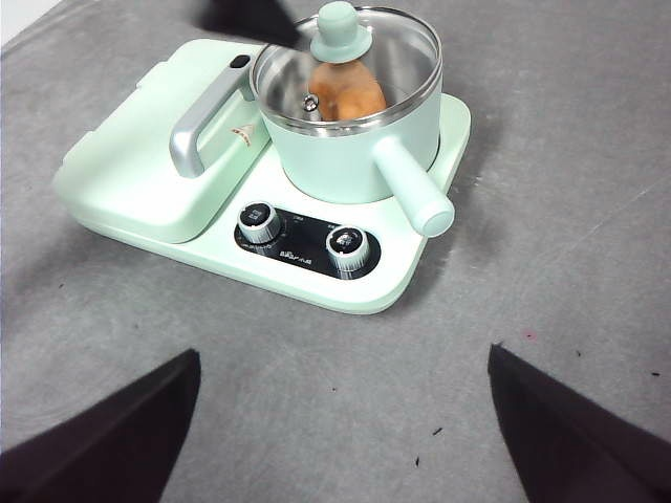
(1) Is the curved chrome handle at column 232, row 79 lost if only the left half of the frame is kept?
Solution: no
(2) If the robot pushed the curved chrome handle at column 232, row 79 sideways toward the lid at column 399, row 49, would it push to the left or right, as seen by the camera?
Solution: right
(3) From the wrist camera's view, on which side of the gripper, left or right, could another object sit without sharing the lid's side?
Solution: left
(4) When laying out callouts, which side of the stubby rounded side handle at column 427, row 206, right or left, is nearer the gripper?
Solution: left
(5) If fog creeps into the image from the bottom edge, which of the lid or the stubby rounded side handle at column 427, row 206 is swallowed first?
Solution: the stubby rounded side handle
